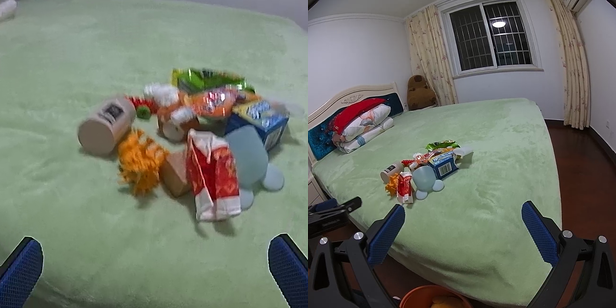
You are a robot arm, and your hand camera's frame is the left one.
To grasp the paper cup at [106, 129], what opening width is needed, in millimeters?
46mm.
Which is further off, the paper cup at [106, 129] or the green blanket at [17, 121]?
The green blanket.
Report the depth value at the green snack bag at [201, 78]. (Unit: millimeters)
438mm.
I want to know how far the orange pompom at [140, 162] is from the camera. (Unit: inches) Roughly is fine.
11in.
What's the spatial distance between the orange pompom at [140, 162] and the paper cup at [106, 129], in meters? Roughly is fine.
0.06m.
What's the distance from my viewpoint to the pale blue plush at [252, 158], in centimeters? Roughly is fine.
28cm.
